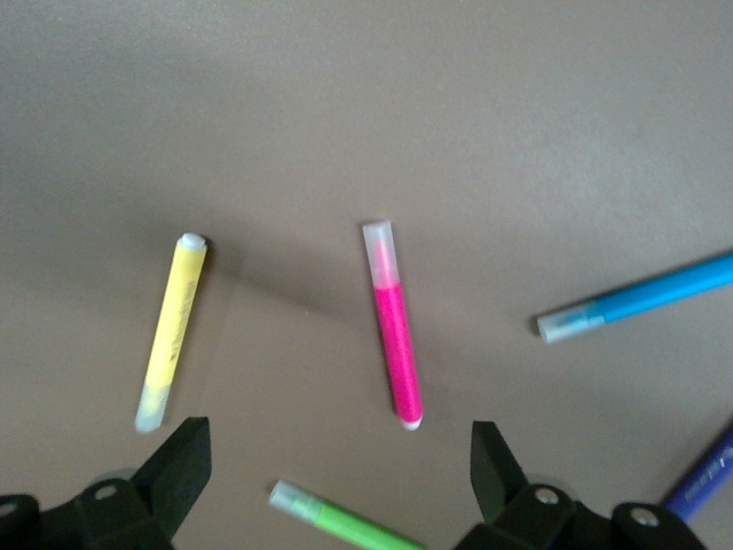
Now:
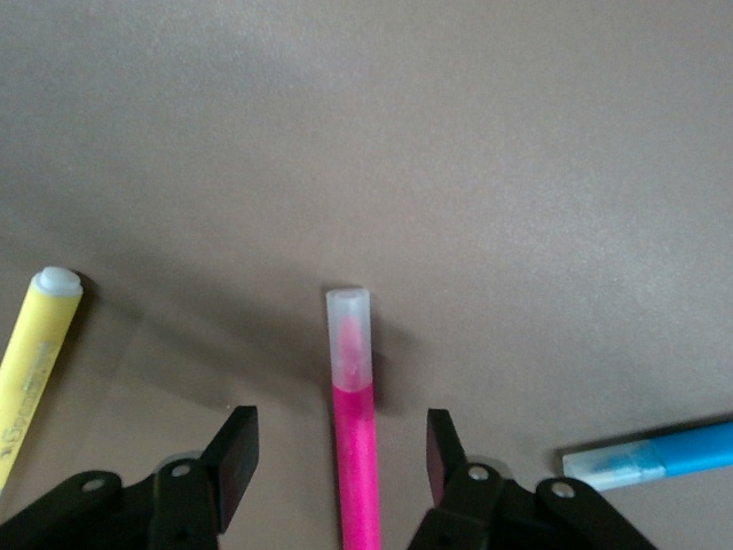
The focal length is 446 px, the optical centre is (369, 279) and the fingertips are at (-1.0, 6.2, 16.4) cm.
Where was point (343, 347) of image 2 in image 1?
[377, 260]
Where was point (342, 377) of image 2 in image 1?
[379, 280]
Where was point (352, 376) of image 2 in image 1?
[386, 278]
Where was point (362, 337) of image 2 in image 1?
[389, 252]
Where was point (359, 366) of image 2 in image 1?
[389, 271]
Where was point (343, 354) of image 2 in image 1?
[378, 265]
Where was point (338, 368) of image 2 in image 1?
[376, 274]
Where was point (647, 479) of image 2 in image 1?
[593, 326]
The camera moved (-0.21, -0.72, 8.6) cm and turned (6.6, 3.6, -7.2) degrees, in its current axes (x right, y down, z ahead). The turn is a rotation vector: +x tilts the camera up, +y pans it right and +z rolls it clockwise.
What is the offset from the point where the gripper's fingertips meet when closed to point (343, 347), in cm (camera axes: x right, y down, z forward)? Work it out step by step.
In image 1: (377, 260)
Lens distortion: small
Corrected for the turn = (377, 260) rotated by (-6.6, -3.6, 7.2) degrees = (348, 311)
Disparity in y = 311 - 347 = -36 px
Pixels from centre = 311 - 279 = 32 px
Depth = (focal length × move down - pixels from centre × move ahead) / disparity = (446 × (-0.72) - 32 × 8.6) / (-36) = (-321.12 - 275.2) / (-36) = -596.32 / (-36) = 16.6 cm
Right of the camera = (x - centre x) × depth / focal length = (343 - 369) × 16.6 / 446 = -1.0 cm
Down from the camera = (y - centre y) × depth / focal length = (347 - 279) × 16.6 / 446 = 2.5 cm
Offset = (right, down, depth) - fingertips = (-1.0, 2.5, 16.6) - (-1.0, 6.2, 16.4) = (0.0, -3.7, 0.2) cm
Between the fingers? no
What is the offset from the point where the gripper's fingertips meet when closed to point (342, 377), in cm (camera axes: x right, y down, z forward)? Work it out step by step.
In image 1: (379, 280)
Lens distortion: small
Corrected for the turn = (379, 280) rotated by (-6.6, -3.6, 7.2) degrees = (348, 331)
Disparity in y = 331 - 377 = -46 px
Pixels from centre = 331 - 279 = 52 px
Depth = (focal length × move down - pixels from centre × move ahead) / disparity = (446 × (-0.72) - 52 × 8.6) / (-46) = (-321.12 - 447.2) / (-46) = -768.32 / (-46) = 16.7 cm
Right of the camera = (x - centre x) × depth / focal length = (342 - 369) × 16.7 / 446 = -1.0 cm
Down from the camera = (y - centre y) × depth / focal length = (377 - 279) × 16.7 / 446 = 3.7 cm
Offset = (right, down, depth) - fingertips = (-1.0, 3.7, 16.7) - (-1.0, 6.2, 16.4) = (0.0, -2.5, 0.3) cm
Between the fingers? no
